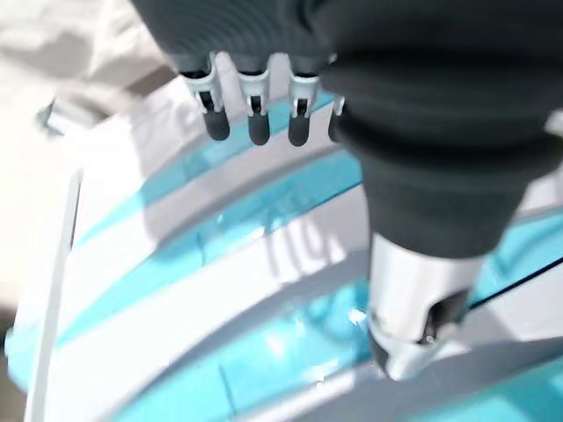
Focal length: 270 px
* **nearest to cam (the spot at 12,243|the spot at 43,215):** The spot at 43,215
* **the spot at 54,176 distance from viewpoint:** 64.7 cm
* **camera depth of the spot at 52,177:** 64.7 cm
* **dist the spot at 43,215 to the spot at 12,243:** 47.9 cm
